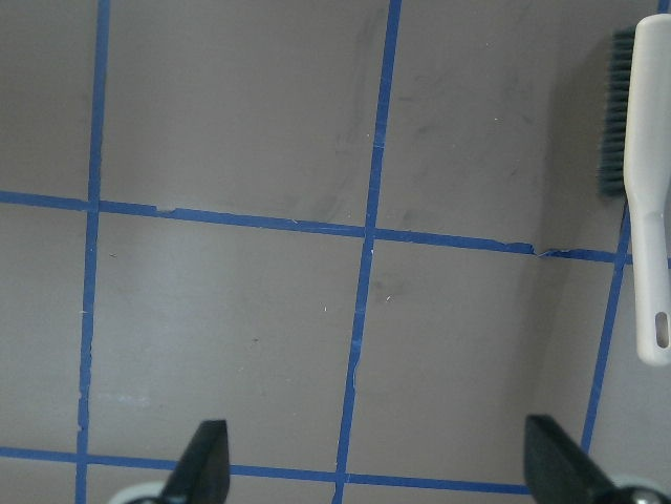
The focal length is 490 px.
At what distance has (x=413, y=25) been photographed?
416mm

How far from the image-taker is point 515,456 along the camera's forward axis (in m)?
0.48

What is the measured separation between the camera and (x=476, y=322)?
0.46 m

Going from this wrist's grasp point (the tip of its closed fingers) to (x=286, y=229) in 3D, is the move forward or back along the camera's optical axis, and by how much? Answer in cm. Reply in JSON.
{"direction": "forward", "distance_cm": 27.5}

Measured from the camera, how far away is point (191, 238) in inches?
17.02

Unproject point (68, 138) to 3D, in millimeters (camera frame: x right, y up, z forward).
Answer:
(-229, 99, 415)

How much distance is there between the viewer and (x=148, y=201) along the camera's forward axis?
42.6 cm

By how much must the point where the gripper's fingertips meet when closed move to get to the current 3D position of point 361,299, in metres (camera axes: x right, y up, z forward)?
(0.010, 0.015, 0.288)

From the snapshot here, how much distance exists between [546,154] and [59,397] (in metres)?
0.50

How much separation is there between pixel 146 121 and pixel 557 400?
1.505 feet

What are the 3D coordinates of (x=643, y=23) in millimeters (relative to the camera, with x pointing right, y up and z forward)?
(239, 179, 377)

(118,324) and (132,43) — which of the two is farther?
(118,324)

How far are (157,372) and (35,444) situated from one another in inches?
5.37

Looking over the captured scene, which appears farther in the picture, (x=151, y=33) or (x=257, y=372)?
(x=257, y=372)

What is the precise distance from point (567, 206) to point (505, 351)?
0.479ft

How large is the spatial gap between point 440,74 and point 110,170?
298mm

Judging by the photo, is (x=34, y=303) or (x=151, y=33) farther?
(x=34, y=303)

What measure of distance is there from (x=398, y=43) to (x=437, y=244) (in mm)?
178

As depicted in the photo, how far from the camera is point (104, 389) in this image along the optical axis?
448mm

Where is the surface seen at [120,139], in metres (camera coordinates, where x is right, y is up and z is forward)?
(-0.186, 0.098, 0.417)

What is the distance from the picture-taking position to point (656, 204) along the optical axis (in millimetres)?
390

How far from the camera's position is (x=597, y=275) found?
45.6 cm

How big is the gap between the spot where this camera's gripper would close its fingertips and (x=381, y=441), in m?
0.33

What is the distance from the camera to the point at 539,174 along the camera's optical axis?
1.442ft

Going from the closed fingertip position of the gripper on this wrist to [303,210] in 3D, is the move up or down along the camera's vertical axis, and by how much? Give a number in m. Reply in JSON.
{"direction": "up", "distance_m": 0.096}
